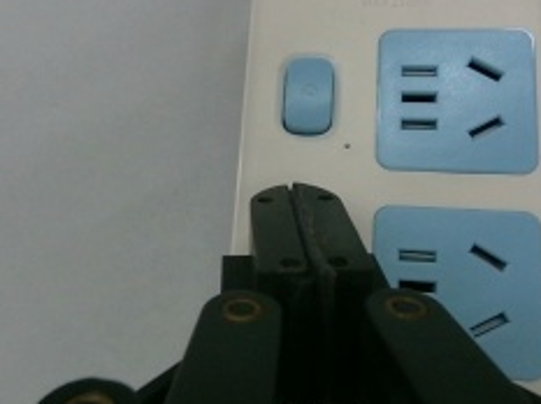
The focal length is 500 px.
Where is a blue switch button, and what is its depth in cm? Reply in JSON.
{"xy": [309, 96], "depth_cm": 11.6}
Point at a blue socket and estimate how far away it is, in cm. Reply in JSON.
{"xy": [458, 289], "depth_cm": 10.4}
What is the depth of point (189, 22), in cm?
16.1
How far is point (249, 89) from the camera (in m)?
0.121
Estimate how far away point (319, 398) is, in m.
0.075
